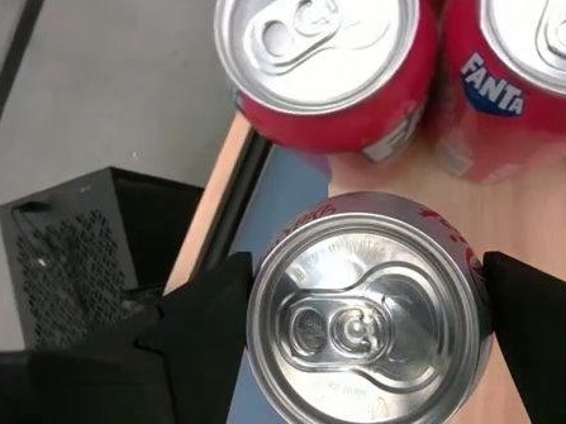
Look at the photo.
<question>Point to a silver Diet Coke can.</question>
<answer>(365,304)</answer>
